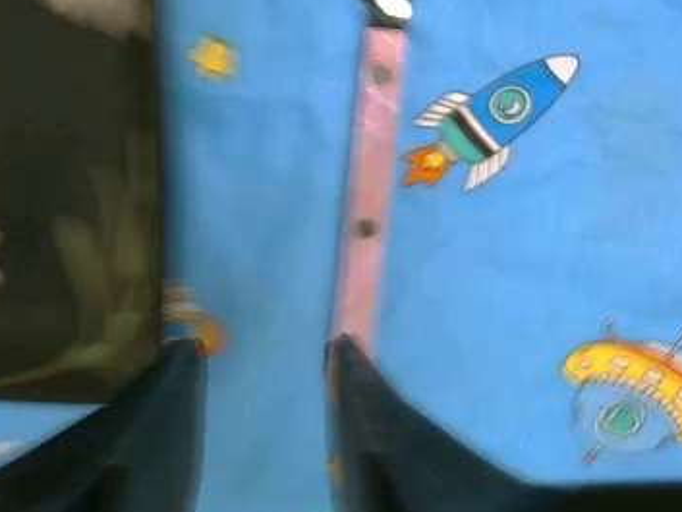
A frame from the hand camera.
Q1. Please estimate how far the spot at pixel [313, 31] lies from the spot at pixel [377, 149]. Report lengths in centimeters. Number only.
A1. 4

Q2. Which has the larger depth value, the knife handle at [368, 170] or the spot at pixel [161, 402]?
A2. knife handle at [368, 170]

Q3. What's the distance to the spot at pixel [6, 101] from the camera position, in centimeters? Number only.
A3. 23

Q4. Quick one: depth of the spot at pixel [377, 149], in centimeters? Number only.
A4. 23

Q5. How far is it from the knife handle at [368, 170] over to the spot at pixel [140, 302], in centimeters? Number only.
A5. 8

